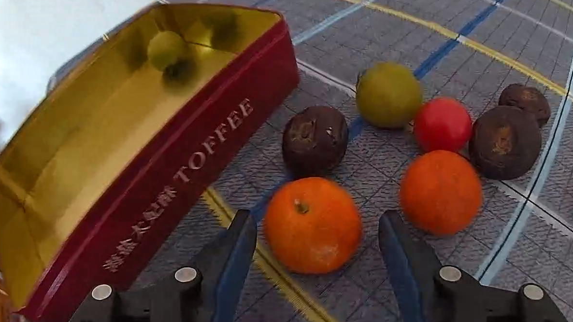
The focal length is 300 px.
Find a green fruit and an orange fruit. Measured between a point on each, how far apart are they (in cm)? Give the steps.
Green fruit: pixel (387, 88), depth ≈ 15.0 cm
Orange fruit: pixel (312, 223), depth ≈ 10.8 cm
Gap in the image plane ≈ 6.9 cm
Depth gap = 15.0 - 10.8 = 4.2 cm
Total distance = √(gap in the image plane² + depth gap²) = √(6.9² + 4.2²) = 8.1 cm
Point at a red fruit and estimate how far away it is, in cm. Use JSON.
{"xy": [441, 123], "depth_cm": 13.6}
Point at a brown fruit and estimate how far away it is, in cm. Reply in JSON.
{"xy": [506, 142], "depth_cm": 12.5}
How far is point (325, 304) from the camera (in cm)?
11.4
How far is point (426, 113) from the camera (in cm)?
14.3
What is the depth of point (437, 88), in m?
0.186
